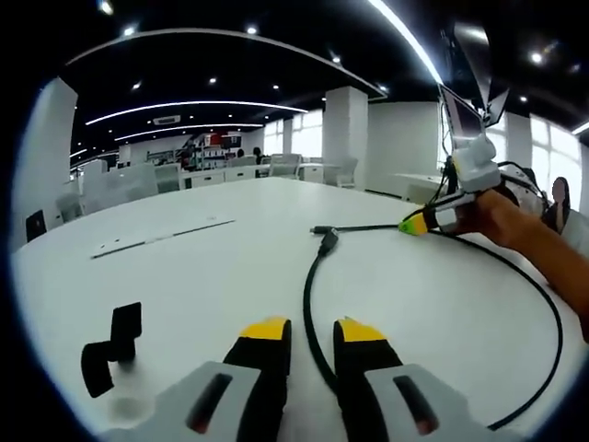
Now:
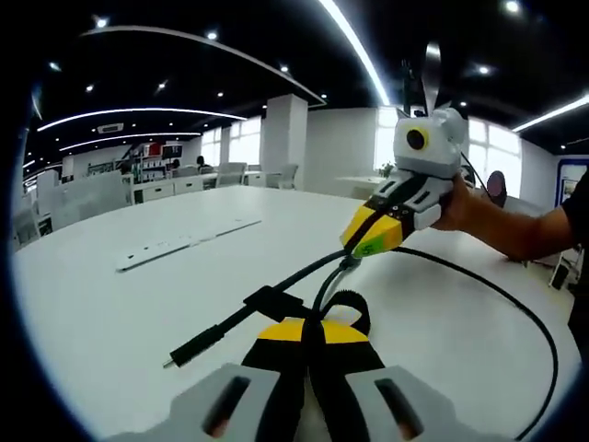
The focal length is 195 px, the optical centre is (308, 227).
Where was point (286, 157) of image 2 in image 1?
[347, 151]
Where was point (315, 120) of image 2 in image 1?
[376, 113]
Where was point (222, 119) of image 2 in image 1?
[281, 111]
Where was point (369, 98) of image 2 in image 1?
[432, 91]
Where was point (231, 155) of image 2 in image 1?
[293, 146]
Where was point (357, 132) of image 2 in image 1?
[422, 126]
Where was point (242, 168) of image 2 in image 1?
[297, 159]
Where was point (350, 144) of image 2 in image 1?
[413, 139]
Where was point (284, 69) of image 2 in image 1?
[338, 61]
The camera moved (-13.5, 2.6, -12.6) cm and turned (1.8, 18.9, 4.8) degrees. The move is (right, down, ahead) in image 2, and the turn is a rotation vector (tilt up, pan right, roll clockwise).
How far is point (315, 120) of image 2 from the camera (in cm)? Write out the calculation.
In image 1: (376, 113)
Lens distortion: too large to triangulate
Depth by eye ≈ 513.3 cm
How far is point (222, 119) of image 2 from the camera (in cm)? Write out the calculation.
In image 1: (281, 111)
Lens distortion: too large to triangulate
Depth by eye ≈ 546.3 cm
